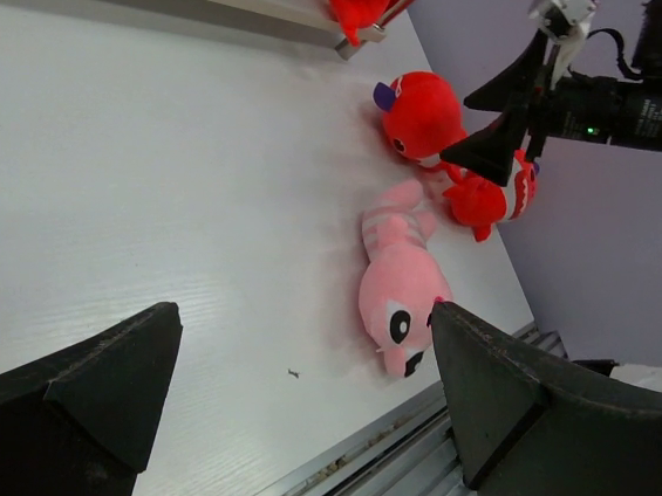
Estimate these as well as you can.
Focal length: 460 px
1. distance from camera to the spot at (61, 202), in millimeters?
Depth: 306 millimeters.
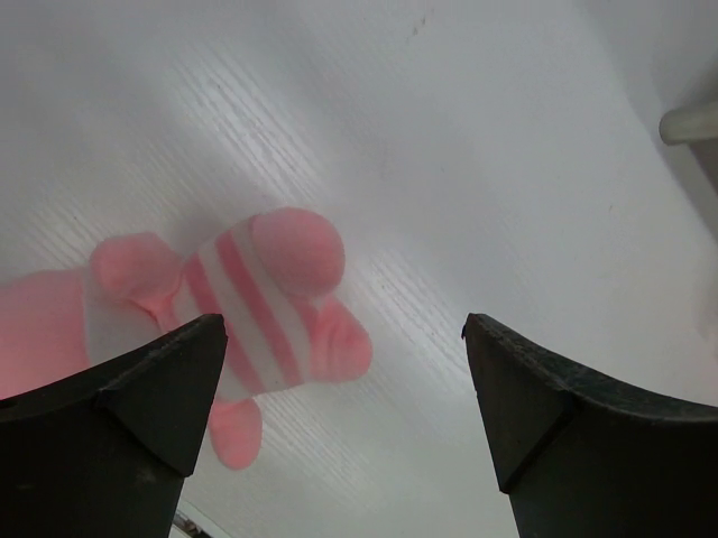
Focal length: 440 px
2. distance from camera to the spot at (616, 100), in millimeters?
Depth: 298 millimeters.
